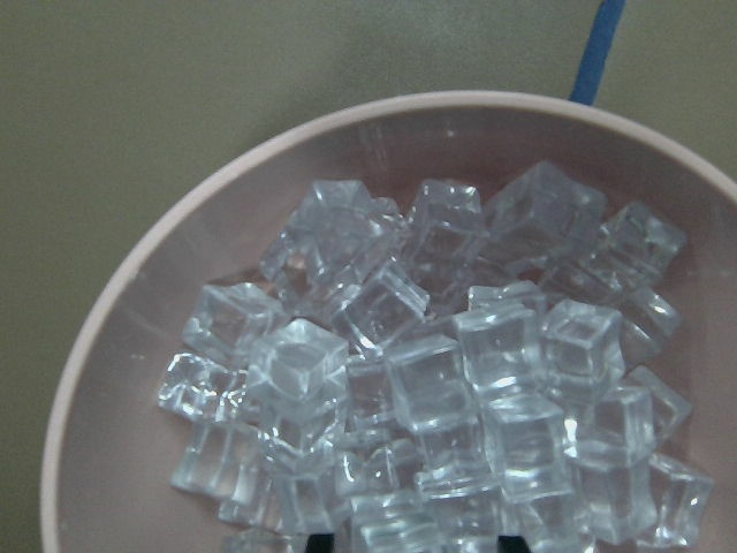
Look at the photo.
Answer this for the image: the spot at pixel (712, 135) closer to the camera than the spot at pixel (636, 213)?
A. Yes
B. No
B
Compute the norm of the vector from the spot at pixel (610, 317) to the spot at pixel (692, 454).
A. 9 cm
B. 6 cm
B
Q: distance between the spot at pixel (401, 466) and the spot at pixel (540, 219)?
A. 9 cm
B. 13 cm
A
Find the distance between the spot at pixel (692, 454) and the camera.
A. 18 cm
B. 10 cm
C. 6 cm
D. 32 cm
A
